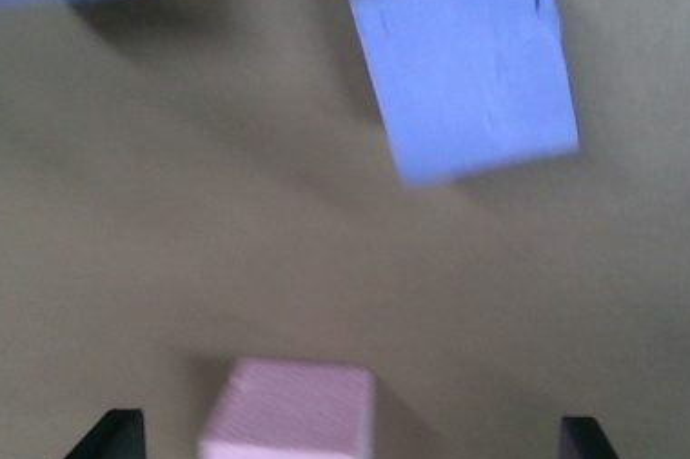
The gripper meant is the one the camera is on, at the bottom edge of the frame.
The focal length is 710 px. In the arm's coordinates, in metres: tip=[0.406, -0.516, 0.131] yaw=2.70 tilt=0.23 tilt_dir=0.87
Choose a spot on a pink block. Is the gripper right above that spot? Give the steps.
Pink block: at (285, 445)
Spot straight below the gripper: (392, 231)
Gap right in the image ≈ -0.039 m
Gap up in the image ≈ -0.067 m
Image right, in the arm's axes = (cos(yaw), sin(yaw)) = (cos(2.70), sin(2.70)) = (-0.904, 0.427)
Image up, in the arm's axes = (-sin(yaw), cos(yaw)) = (-0.427, -0.904)
Move = gap right × image right + gap up × image up = -0.039 × (-0.904, 0.427) + (-0.067) × (-0.427, -0.904) = (0.064, 0.044) m
Target = tip + move = (0.406, -0.516) + (0.064, 0.044) = (0.470, -0.472) m
Distance to move = √(0.064² + 0.044²) = 0.078 m
Lined up (within 0.02 m)? 0.078 ≥ 0.02, so no
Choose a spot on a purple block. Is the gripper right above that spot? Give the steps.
Purple block: at (458, 33)
Spot straight below the gripper: (392, 231)
Gap right in the image ≈ 0.026 m
Gap up in the image ≈ 0.088 m
Image right, in the arm's axes = (cos(yaw), sin(yaw)) = (cos(2.70), sin(2.70)) = (-0.904, 0.427)
Image up, in the arm's axes = (-sin(yaw), cos(yaw)) = (-0.427, -0.904)
Move = gap right × image right + gap up × image up = 0.026 × (-0.904, 0.427) + 0.088 × (-0.427, -0.904) = (-0.061, -0.068) m
Target = tip + move = (0.406, -0.516) + (-0.061, -0.068) = (0.345, -0.584) m
Distance to move = √((-0.061)² + (-0.068)²) = 0.091 m
Lined up (within 0.02 m)? 0.091 ≥ 0.02, so no
